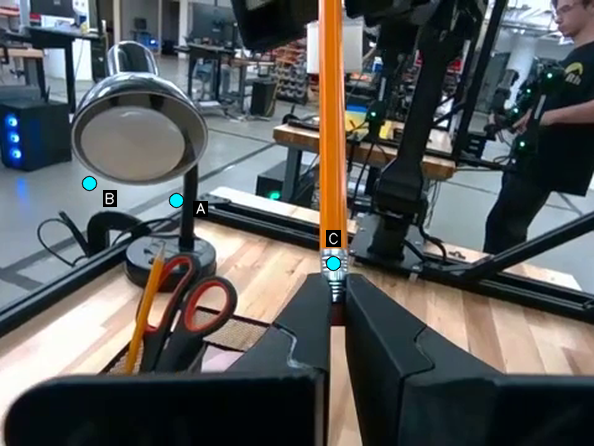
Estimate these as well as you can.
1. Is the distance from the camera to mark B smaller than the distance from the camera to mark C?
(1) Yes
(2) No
2
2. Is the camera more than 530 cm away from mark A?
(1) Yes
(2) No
2
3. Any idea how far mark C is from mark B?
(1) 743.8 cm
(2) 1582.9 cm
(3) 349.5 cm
3
